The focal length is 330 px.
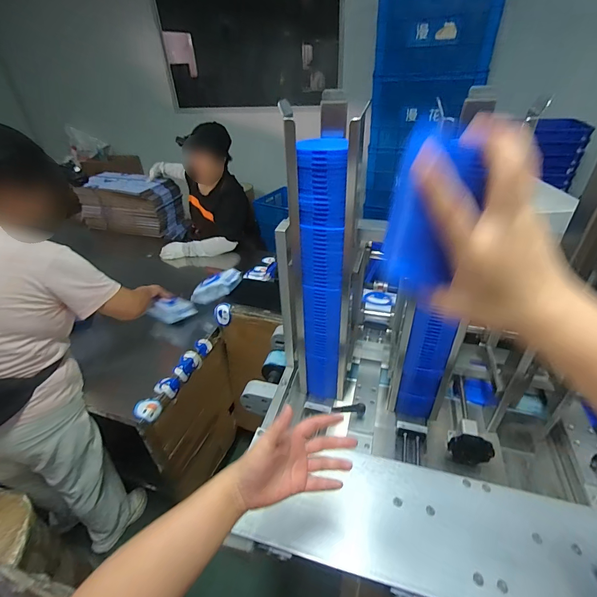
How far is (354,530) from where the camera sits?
510 millimetres

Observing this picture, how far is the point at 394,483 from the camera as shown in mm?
554

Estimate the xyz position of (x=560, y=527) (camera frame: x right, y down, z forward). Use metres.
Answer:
(0.392, 0.343, 0.497)

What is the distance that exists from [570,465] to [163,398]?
990 millimetres

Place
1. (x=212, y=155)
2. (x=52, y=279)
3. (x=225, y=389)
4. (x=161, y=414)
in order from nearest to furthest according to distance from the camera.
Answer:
(x=52, y=279)
(x=161, y=414)
(x=225, y=389)
(x=212, y=155)

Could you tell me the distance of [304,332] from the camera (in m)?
0.662

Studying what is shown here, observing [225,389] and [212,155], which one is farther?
[212,155]

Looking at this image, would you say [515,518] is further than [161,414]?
No

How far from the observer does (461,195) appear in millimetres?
231

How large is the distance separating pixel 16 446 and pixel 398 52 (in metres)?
2.884

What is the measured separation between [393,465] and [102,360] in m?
1.085

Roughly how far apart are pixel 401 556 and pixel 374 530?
0.046 metres

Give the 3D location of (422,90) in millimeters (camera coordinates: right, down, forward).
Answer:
(876, -1467, 2345)

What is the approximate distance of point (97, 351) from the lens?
3.998 feet

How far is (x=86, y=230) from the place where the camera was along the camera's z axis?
6.621ft

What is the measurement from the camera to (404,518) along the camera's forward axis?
0.515 metres

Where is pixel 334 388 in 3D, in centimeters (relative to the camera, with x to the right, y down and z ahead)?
(7.9, 19.7, 72.4)

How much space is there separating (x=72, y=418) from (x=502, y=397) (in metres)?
1.057

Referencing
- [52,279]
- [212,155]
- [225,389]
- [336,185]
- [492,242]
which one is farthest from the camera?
[212,155]

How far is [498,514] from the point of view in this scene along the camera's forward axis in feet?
1.688

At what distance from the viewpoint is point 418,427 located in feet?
2.192

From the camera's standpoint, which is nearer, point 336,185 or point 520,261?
point 520,261

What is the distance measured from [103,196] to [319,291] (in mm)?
1941
